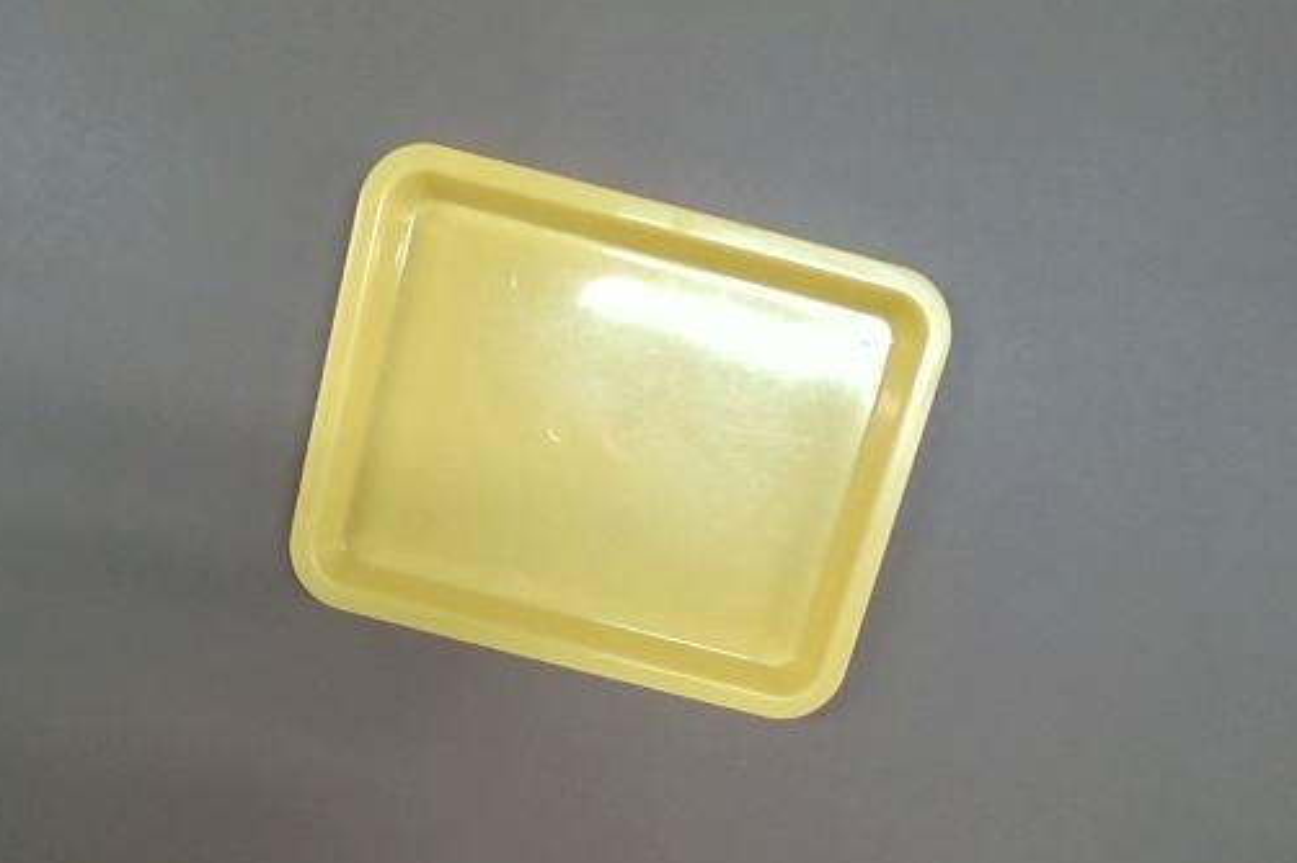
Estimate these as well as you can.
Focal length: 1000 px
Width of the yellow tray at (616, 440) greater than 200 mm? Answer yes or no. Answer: yes
